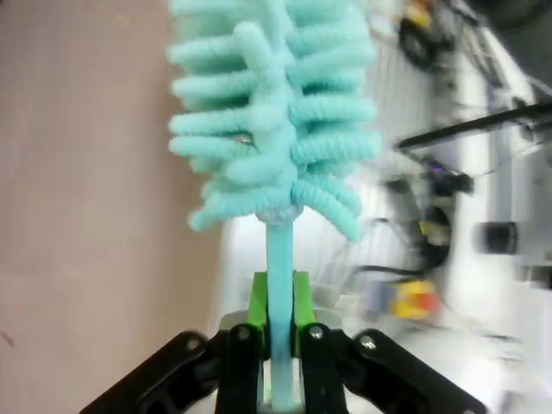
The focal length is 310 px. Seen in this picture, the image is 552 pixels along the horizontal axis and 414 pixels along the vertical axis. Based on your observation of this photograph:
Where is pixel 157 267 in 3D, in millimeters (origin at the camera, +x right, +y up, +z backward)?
(-137, -64, -339)

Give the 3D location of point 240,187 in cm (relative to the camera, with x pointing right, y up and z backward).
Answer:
(-1.1, 0.7, -9.5)

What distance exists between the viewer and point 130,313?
0.323 meters

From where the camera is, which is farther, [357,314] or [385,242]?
[385,242]

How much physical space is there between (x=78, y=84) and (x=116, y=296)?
25.4 centimetres

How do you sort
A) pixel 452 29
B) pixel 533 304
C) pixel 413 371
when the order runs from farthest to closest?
1. pixel 452 29
2. pixel 533 304
3. pixel 413 371

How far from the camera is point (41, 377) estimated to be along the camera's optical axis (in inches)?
10.58

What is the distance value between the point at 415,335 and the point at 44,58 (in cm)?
84.1

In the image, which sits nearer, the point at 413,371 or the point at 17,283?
the point at 413,371

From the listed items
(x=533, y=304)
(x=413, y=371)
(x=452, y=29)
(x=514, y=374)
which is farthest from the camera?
(x=452, y=29)

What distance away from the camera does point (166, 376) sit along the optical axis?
0.082 m

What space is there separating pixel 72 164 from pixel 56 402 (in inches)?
11.91

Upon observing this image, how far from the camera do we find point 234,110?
0.090 metres

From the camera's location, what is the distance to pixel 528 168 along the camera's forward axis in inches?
28.08

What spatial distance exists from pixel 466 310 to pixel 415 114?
0.501 m

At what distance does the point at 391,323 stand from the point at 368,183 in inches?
12.55

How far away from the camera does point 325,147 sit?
95mm

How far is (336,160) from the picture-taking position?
10.0cm

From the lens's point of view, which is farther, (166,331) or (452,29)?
(452,29)

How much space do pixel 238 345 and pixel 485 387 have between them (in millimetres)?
940

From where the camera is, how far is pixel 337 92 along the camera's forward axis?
0.095 meters

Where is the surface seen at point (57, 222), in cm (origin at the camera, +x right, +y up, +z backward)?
(-24.5, -1.2, -29.1)

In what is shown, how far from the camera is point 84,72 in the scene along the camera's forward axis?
0.988 ft
